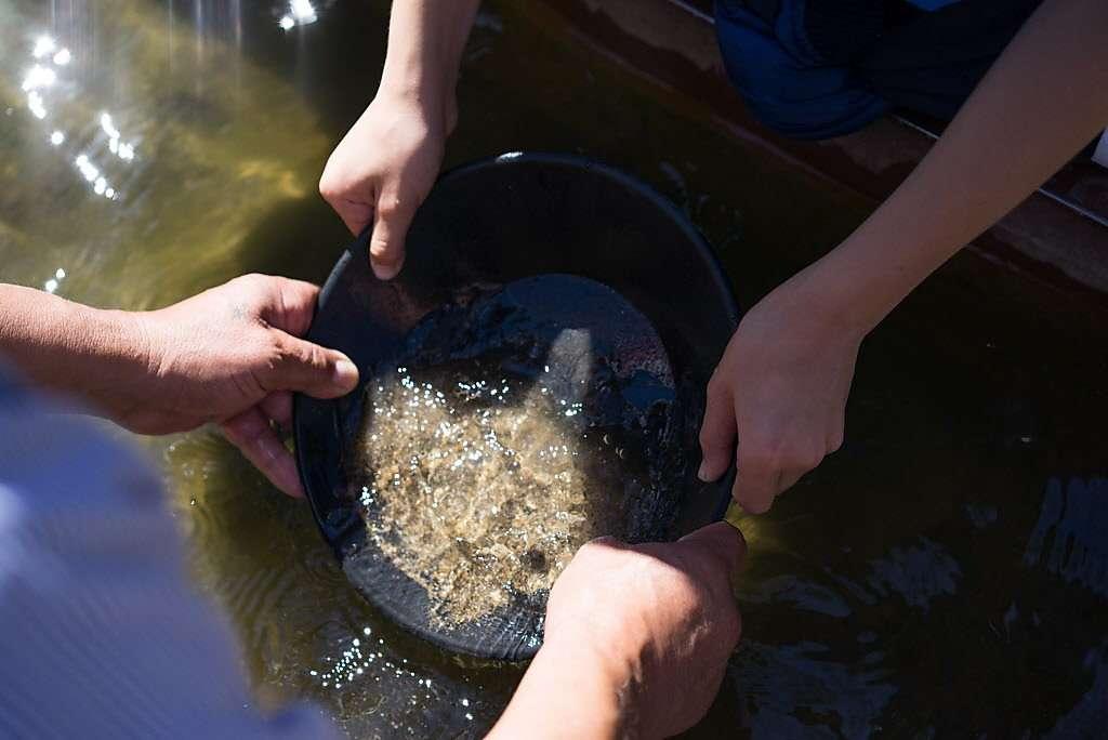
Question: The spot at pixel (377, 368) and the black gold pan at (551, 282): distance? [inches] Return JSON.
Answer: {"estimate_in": 5.7}

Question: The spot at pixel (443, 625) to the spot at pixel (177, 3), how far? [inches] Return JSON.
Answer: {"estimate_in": 24.7}

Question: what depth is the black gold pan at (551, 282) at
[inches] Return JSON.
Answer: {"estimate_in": 46.9}

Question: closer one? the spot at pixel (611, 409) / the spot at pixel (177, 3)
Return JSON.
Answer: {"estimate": "spot at pixel (611, 409)"}

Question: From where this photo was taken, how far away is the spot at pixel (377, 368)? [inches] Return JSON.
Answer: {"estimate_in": 46.0}

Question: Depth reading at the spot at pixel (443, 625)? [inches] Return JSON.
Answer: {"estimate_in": 42.5}

